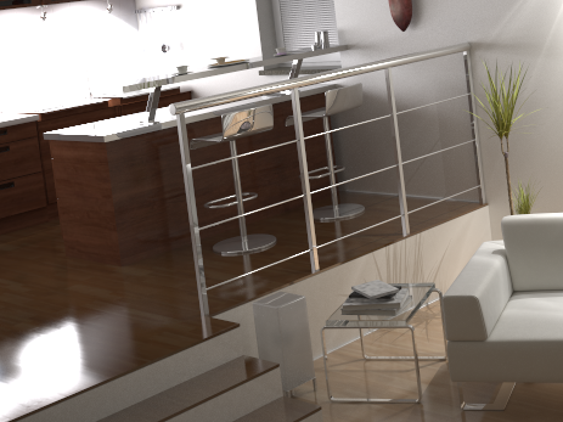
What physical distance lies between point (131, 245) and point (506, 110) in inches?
93.7

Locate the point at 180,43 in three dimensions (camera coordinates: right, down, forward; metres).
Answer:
(-0.84, -1.39, 8.87)

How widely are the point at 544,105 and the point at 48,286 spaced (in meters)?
3.08

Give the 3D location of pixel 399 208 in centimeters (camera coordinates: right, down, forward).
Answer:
(77, -1, 706)

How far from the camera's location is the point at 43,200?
26.6 feet

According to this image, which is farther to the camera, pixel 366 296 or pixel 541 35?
pixel 541 35

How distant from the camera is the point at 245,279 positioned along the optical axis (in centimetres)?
595

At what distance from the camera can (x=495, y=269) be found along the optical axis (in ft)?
16.6

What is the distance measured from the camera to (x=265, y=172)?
23.9 feet

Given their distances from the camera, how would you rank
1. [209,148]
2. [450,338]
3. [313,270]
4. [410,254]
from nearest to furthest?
[450,338], [313,270], [410,254], [209,148]

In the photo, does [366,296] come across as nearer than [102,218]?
Yes

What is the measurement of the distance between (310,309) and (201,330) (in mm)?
849

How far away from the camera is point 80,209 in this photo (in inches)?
267

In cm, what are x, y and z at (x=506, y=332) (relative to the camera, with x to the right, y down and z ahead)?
(99, 53, 476)

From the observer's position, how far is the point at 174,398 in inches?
191

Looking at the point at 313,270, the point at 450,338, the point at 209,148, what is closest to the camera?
the point at 450,338

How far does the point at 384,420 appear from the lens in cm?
504

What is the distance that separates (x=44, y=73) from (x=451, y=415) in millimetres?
5016

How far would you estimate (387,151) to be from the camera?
7.42m

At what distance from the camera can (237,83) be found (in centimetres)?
844

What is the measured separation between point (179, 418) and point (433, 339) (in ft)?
5.74

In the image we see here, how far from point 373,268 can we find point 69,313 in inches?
65.4
